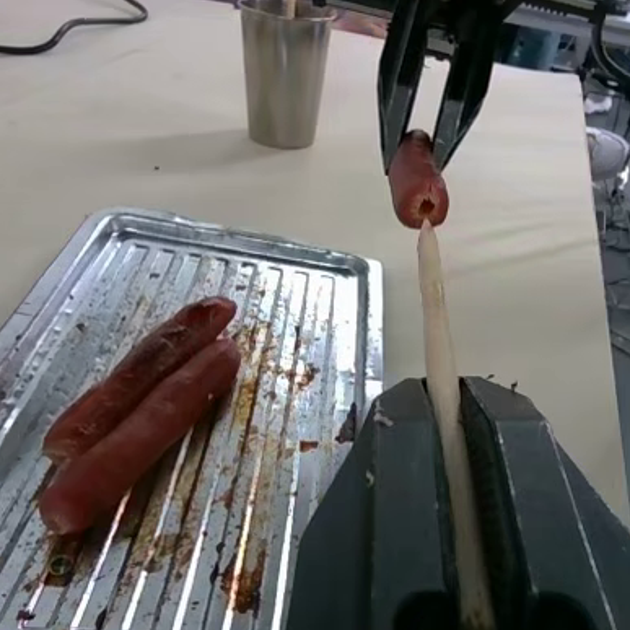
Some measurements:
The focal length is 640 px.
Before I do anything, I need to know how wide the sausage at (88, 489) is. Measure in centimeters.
It measures about 1.6 cm.
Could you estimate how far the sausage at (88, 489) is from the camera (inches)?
That's 7.2 in.
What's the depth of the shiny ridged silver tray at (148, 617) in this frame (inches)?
It's 6.5 in away.
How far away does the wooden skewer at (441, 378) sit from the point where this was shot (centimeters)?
Maybe 9.6 cm.
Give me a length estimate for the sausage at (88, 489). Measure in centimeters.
8.7 cm.
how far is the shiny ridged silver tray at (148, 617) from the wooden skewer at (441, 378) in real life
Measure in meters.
Best guess: 0.117 m.
